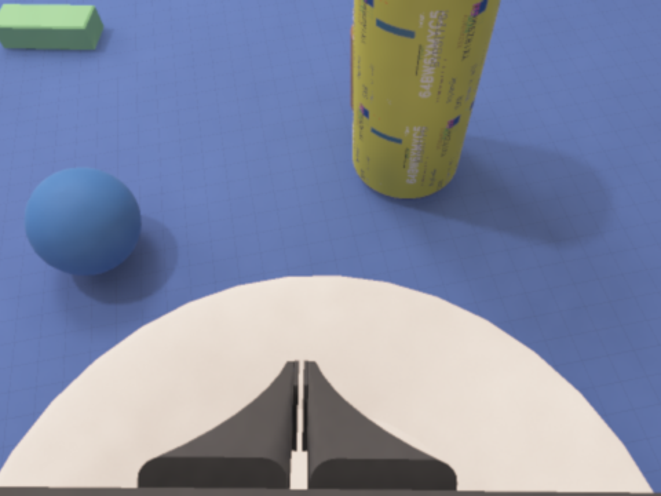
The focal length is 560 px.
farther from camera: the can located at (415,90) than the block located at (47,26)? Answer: no
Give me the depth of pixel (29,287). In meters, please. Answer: 0.257 m
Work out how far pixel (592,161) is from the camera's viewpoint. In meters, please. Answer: 0.283 m
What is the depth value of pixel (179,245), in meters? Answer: 0.265 m
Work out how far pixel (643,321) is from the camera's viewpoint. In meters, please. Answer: 0.239 m
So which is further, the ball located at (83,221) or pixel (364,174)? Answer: pixel (364,174)
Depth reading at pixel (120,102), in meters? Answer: 0.315 m
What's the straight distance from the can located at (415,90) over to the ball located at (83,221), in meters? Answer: 0.141 m
